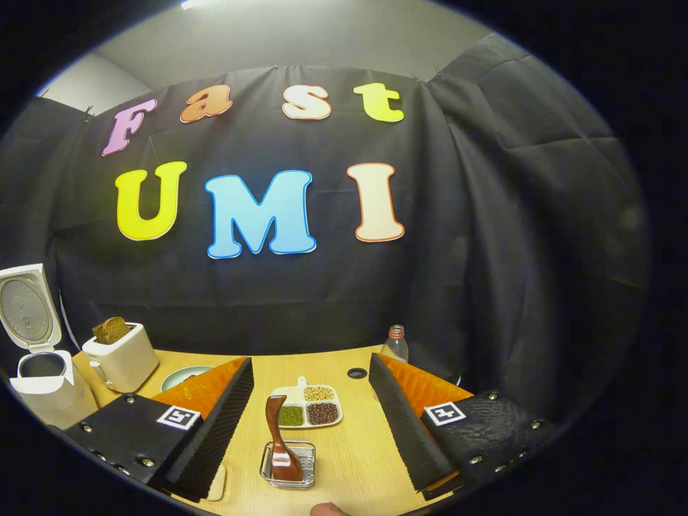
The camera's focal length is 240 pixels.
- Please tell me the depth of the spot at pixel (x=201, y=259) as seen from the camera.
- 67.0 cm
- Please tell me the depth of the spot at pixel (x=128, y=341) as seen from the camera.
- 36.7 cm
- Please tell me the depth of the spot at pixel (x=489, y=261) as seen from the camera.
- 59.1 cm
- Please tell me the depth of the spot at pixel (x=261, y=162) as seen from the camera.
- 69.9 cm
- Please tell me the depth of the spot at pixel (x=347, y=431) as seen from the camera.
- 33.9 cm
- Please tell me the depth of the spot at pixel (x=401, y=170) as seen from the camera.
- 77.5 cm
